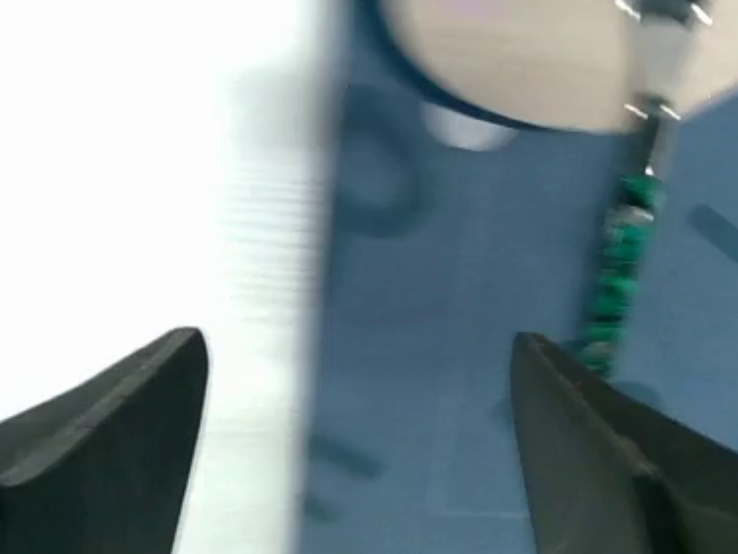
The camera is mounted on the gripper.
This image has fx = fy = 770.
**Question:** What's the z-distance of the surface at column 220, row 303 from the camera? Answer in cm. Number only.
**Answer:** 23.8

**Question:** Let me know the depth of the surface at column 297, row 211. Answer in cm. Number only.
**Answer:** 22.7

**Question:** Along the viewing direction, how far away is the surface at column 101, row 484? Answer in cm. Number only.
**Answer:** 9.8

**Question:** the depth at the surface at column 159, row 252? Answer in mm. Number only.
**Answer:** 230

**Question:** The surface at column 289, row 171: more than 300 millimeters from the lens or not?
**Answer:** no

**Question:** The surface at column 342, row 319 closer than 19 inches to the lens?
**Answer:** yes

